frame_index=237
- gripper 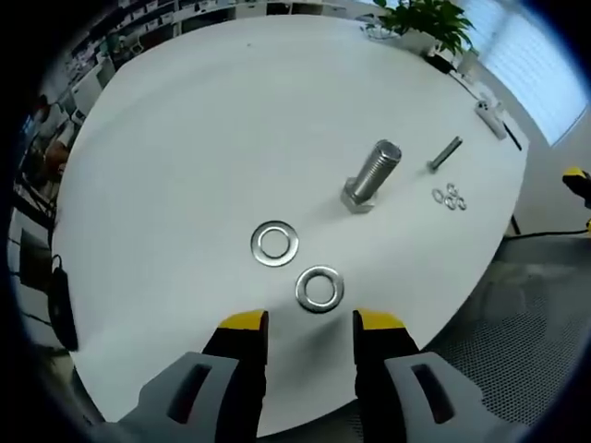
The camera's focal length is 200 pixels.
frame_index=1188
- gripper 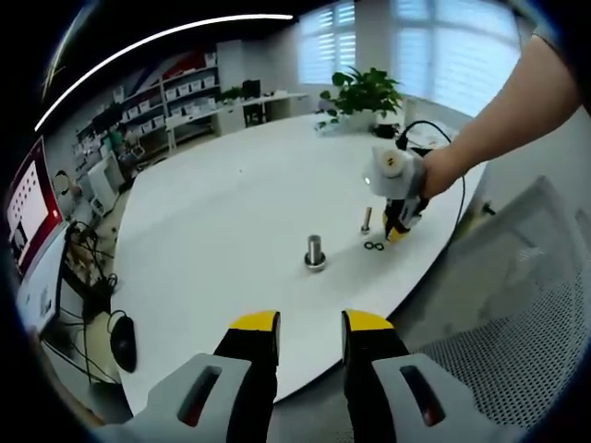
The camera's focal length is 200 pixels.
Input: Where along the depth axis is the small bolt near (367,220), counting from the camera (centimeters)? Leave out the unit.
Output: 37
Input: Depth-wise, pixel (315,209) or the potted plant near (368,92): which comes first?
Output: pixel (315,209)
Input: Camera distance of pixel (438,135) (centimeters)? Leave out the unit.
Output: 98
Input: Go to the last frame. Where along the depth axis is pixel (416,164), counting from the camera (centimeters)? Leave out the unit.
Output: 22
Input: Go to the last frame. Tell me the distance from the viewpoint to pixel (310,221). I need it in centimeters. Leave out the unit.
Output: 42
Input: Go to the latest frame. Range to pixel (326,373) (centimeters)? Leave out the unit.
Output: 21
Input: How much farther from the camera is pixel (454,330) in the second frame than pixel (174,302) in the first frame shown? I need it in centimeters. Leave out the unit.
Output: 9
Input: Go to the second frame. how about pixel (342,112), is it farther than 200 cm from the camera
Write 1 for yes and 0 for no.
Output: 0
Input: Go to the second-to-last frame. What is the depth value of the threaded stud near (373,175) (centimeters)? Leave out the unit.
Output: 13
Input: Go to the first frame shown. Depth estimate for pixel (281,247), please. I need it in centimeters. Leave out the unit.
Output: 15
